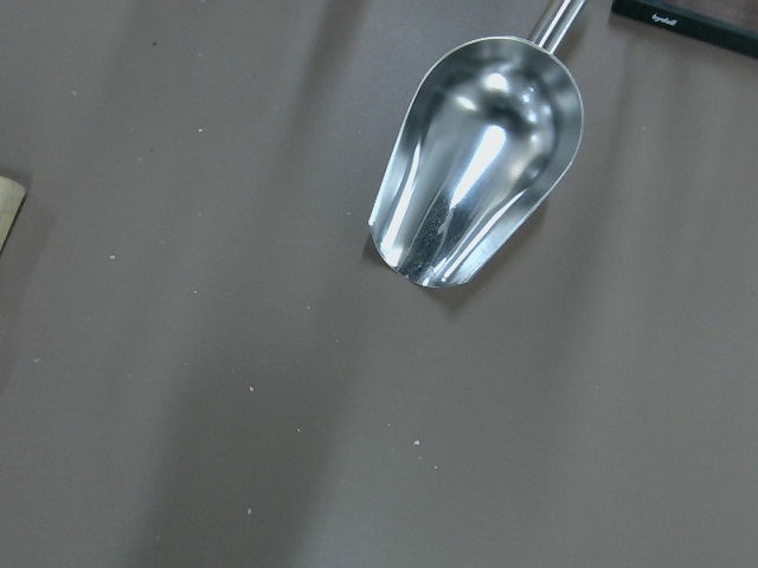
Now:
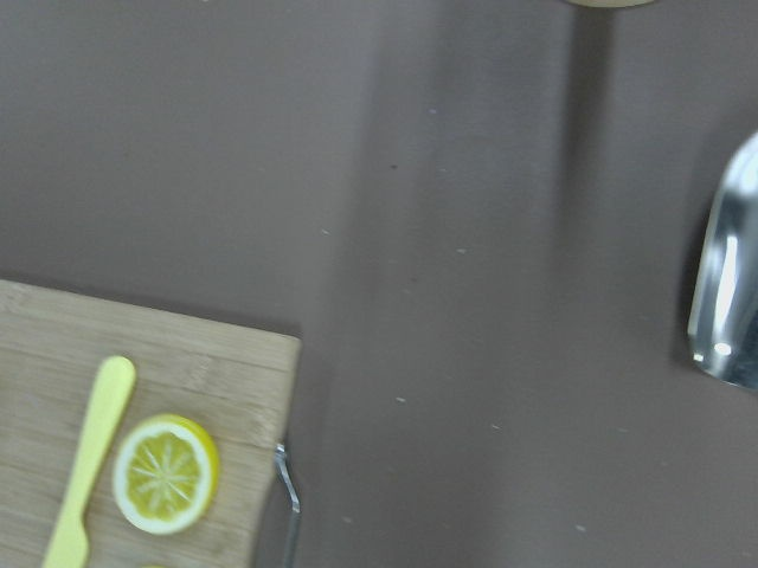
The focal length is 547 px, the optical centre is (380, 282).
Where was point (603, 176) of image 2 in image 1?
[341, 85]
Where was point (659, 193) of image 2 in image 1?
[386, 108]
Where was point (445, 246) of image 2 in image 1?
[186, 123]
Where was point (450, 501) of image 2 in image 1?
[140, 354]
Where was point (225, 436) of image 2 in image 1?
out of view
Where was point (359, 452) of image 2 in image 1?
[63, 300]
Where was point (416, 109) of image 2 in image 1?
out of view
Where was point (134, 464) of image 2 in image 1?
out of view
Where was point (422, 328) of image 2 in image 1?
[148, 194]
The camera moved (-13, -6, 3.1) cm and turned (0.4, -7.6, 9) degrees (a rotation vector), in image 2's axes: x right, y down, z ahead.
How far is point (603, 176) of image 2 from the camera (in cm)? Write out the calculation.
Match in image 1: (341, 85)
Lens distortion: small
With the camera's turn undone = (341, 85) rotated by (-0.4, 7.6, -9) degrees = (384, 93)
Shift in x = 384 - 603 = -219 px
Pixels from centre = 384 - 380 = 4 px
Depth = (focal length * move right - pixels from centre * move ahead) / shift = (547 * (-13) - 4 * 3.1) / (-219) = (-7111 - 12.4) / (-219) = -7123.4 / (-219) = 32.5 cm
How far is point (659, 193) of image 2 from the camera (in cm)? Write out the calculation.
Match in image 1: (386, 108)
Lens distortion: small
With the camera's turn undone = (386, 108) rotated by (-0.4, 7.6, -9) degrees = (431, 106)
Shift in x = 431 - 659 = -228 px
Pixels from centre = 431 - 380 = 51 px
Depth = (focal length * move right - pixels from centre * move ahead) / shift = (547 * (-13) - 51 * 3.1) / (-228) = (-7111 - 158.1) / (-228) = -7269.1 / (-228) = 31.9 cm
